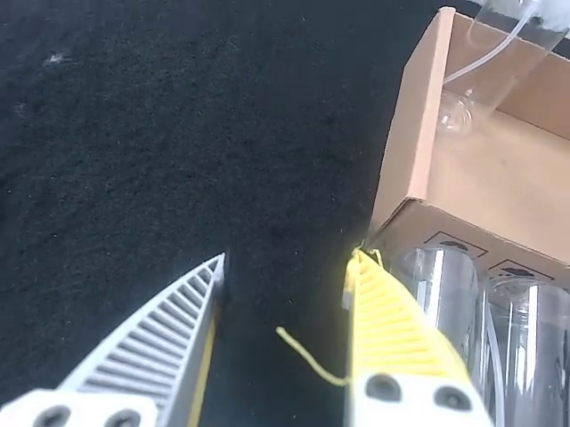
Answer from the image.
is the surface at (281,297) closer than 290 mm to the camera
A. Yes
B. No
A.
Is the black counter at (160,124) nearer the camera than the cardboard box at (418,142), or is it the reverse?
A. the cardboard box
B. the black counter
A.
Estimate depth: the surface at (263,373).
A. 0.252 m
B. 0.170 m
B.
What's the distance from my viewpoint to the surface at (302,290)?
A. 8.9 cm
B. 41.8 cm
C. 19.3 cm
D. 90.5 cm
C.
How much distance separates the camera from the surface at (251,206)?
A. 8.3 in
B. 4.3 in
A.
